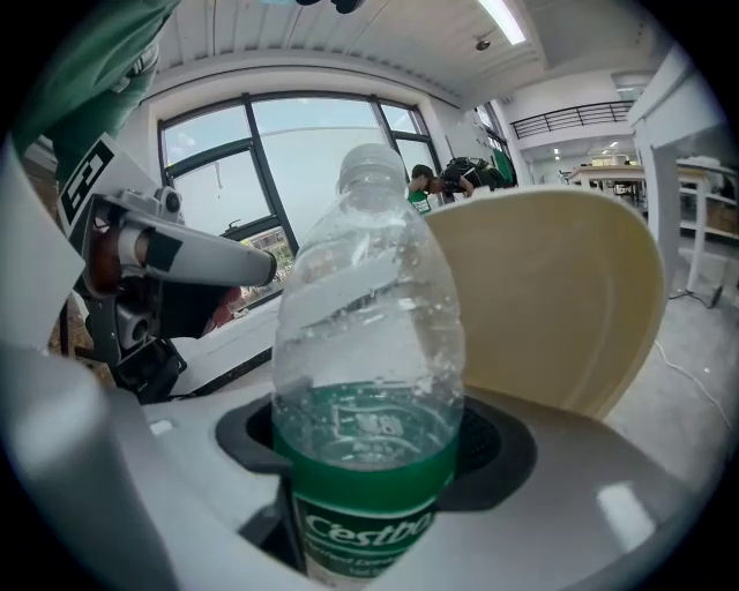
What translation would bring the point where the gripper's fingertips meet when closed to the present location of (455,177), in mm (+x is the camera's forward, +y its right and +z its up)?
(1535, 973, 1393)

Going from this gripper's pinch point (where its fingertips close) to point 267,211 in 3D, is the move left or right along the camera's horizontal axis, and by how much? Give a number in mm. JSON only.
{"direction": "left", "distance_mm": 923}

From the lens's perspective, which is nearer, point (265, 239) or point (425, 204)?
point (265, 239)

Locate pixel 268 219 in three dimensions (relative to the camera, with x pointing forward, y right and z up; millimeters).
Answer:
(1362, -912, 675)

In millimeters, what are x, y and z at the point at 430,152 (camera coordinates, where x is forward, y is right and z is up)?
(2247, 953, 2272)

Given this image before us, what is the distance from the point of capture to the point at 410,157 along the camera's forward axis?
207.1 centimetres

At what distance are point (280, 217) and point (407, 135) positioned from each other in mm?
2136

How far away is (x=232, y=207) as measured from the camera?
118.8 centimetres

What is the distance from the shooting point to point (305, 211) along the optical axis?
1551 mm

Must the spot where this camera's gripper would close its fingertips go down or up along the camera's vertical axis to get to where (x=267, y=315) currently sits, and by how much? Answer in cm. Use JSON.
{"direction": "down", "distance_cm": 10.3}

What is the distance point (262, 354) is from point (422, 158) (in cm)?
315.8

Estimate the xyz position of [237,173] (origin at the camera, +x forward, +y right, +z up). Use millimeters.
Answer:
(1139, -1185, 1084)

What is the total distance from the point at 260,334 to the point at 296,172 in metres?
1.525

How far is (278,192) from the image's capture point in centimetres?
138.2

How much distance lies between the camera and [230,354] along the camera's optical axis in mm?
1056

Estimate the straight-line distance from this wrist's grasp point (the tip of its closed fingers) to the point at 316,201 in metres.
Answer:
1.862

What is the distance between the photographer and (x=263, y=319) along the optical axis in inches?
46.98

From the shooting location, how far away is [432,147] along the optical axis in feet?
7.243

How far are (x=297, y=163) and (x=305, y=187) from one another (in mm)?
276

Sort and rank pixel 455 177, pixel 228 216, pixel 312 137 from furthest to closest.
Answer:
pixel 455 177 → pixel 312 137 → pixel 228 216

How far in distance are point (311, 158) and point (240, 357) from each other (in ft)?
6.387

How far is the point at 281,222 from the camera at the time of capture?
1.418 m

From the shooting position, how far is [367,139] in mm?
1733

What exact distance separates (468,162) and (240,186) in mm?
2414

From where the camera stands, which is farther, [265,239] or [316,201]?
[316,201]

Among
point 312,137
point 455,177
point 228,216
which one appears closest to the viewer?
point 228,216
